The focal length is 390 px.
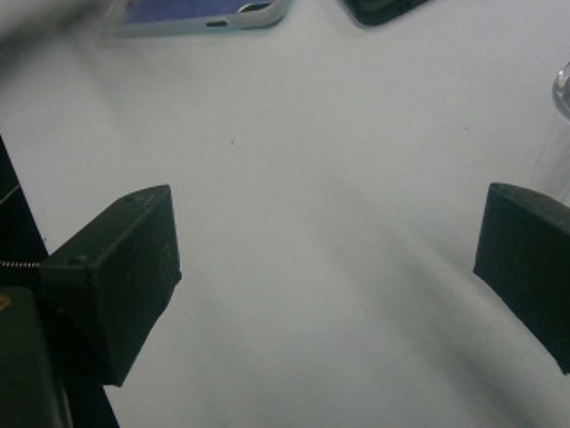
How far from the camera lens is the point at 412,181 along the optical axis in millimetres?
158

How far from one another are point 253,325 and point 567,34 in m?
0.183

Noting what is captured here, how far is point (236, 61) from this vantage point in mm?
231

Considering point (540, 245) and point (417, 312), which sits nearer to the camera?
point (540, 245)

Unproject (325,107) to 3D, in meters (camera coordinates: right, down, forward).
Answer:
(0.020, -0.053, 0.192)

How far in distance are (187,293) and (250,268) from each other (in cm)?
3.1

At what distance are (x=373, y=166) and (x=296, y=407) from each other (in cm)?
10.0

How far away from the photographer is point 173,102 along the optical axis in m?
0.235

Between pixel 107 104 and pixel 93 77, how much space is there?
1.47 inches

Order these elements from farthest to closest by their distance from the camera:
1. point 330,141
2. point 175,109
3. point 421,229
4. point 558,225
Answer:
point 175,109 → point 330,141 → point 421,229 → point 558,225

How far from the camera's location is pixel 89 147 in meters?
0.244

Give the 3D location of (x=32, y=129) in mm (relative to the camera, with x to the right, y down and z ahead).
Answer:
(-175, -59, 274)

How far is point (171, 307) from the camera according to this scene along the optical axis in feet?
0.567

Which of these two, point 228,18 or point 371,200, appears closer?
point 371,200

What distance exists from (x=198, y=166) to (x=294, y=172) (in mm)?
55

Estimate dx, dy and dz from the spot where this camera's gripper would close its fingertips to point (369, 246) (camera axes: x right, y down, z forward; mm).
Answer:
(20, 7, 41)

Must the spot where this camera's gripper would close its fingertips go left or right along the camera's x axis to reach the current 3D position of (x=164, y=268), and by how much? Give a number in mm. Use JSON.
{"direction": "left", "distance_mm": 43}

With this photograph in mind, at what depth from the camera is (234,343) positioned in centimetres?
15.5

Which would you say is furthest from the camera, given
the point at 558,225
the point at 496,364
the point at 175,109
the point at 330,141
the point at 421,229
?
the point at 175,109

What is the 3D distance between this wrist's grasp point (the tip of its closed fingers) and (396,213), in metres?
0.054

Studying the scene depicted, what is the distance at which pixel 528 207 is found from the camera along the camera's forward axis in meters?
0.078

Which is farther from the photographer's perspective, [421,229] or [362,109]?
[362,109]

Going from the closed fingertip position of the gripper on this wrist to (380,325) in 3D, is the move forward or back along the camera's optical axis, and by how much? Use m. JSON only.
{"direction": "forward", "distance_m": 0.027}

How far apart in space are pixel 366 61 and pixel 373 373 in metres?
0.148

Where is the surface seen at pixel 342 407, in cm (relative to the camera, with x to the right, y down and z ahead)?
(2.0, 6.6, 13.1)

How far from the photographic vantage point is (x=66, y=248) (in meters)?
0.074

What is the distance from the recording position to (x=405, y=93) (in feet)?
0.586
